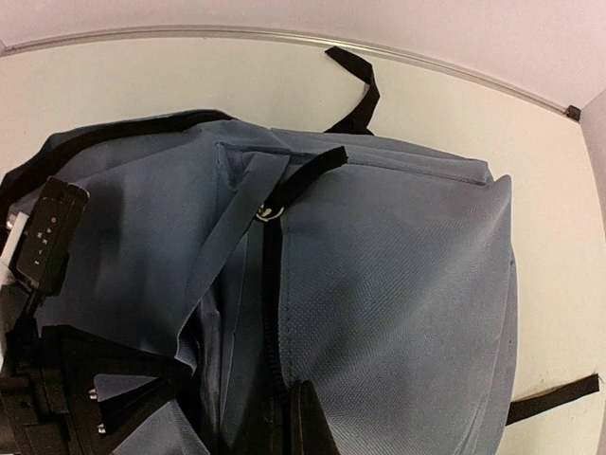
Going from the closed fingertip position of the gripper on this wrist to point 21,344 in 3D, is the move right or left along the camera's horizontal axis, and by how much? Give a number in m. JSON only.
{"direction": "left", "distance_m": 0.120}

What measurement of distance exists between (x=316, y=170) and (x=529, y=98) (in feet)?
1.490

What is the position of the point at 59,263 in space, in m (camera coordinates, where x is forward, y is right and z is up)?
(0.118, -0.105, -0.015)

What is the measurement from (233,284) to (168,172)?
97mm

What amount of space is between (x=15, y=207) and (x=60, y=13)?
1.369ft

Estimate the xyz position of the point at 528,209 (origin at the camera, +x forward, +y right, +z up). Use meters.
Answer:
(0.342, 0.295, 0.023)

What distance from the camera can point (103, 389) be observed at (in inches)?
6.88

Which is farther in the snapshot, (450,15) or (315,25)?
(315,25)

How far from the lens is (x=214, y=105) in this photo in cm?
35.7

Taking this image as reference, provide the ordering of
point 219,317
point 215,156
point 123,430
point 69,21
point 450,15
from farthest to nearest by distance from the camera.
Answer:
point 69,21 > point 450,15 > point 215,156 > point 219,317 > point 123,430

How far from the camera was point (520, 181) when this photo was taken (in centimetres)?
35.4

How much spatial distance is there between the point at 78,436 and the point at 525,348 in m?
0.407

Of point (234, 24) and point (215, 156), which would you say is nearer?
point (215, 156)

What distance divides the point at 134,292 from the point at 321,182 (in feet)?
0.535

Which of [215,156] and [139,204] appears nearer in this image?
[139,204]

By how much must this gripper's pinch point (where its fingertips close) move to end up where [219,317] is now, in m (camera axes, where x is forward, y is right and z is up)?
(0.108, -0.052, -0.006)

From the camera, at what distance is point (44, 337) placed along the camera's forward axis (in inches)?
4.40

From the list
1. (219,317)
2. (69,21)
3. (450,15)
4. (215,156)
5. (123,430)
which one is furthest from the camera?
(69,21)

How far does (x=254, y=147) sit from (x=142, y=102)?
210 mm

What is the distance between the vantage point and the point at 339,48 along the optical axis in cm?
39.8

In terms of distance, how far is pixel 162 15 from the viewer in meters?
0.396

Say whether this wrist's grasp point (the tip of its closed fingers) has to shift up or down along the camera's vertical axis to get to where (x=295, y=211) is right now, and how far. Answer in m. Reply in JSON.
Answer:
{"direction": "up", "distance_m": 0.063}

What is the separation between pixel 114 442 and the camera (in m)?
0.122

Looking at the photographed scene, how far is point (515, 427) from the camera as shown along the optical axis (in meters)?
0.261

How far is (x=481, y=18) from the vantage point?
1.088ft

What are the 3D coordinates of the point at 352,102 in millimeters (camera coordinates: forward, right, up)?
(369, 68, 150)

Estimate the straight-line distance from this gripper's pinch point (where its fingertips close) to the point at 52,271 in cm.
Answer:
11.6
